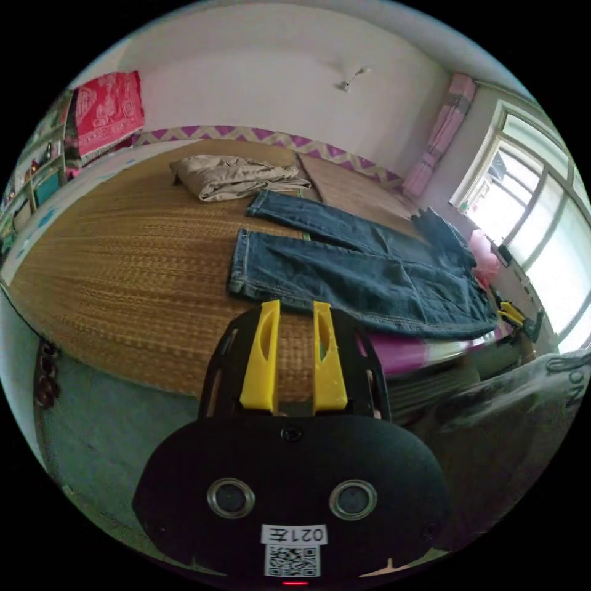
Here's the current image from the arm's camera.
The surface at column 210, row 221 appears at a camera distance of 33.3 cm.
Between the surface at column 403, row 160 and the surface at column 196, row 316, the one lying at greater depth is the surface at column 403, row 160.
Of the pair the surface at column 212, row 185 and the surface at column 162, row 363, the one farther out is the surface at column 212, row 185.
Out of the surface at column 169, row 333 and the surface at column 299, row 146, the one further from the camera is the surface at column 299, row 146.
